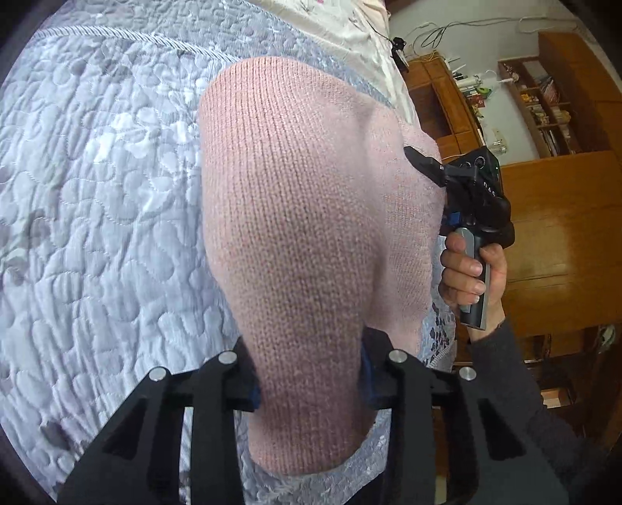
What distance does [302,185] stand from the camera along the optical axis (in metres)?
0.099

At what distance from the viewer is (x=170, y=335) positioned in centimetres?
11.7

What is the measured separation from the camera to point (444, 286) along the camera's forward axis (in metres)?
0.258

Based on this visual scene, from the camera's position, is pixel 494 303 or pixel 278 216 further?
pixel 494 303

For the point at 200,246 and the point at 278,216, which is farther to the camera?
the point at 200,246

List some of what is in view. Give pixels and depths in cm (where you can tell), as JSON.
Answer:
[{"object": "knitted garment", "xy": [311, 218], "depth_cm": 9.7}, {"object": "quilt", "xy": [98, 218]}]

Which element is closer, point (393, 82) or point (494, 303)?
point (494, 303)

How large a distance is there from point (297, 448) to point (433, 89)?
223.1cm

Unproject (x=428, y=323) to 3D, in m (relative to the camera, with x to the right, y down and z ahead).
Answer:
(0.220, 0.129, 0.403)

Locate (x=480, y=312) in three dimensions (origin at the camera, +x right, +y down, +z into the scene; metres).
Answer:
(0.192, 0.066, 0.218)

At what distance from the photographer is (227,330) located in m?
0.145

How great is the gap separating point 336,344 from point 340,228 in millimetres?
48

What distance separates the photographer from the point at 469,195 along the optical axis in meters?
0.205

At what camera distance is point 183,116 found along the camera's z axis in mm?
141

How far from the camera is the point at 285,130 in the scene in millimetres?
104

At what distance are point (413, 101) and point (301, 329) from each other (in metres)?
2.230

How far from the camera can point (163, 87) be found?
0.130 meters

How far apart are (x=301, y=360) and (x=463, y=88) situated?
7.463ft
